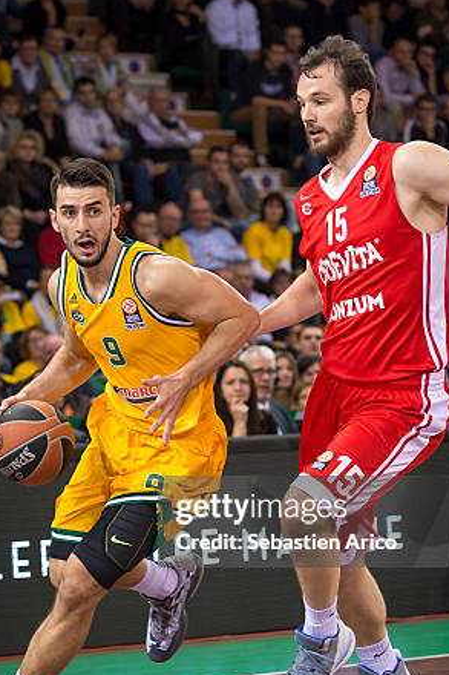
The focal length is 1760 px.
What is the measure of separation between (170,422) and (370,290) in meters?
0.84

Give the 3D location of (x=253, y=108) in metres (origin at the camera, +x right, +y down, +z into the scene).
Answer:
(0.28, -2.19, 16.82)

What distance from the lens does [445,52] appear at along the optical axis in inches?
710

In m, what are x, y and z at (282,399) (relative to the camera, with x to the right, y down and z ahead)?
(0.39, 0.42, 11.75)

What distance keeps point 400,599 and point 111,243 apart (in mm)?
4420

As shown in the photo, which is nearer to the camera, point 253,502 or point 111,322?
point 111,322

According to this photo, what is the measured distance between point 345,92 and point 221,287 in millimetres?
831

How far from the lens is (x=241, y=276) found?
46.1 feet

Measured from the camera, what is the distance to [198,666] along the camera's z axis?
875 centimetres

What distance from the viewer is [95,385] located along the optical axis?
11851mm

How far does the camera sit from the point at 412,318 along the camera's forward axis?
622 centimetres

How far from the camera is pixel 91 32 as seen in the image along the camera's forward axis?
1701 centimetres

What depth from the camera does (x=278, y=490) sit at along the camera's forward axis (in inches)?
384

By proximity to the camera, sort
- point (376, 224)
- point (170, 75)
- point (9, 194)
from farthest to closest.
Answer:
point (170, 75)
point (9, 194)
point (376, 224)

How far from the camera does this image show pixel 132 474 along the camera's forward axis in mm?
6377

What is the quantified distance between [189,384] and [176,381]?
0.06 metres

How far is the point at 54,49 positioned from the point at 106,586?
32.5 feet

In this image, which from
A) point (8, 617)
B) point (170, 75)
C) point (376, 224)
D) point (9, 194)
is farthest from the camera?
point (170, 75)

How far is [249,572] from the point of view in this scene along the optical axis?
9.75 m

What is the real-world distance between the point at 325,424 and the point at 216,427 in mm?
474

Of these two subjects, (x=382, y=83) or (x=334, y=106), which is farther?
(x=382, y=83)

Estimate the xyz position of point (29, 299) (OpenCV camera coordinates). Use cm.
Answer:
(-150, -29, 1357)

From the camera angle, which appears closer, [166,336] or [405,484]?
[166,336]
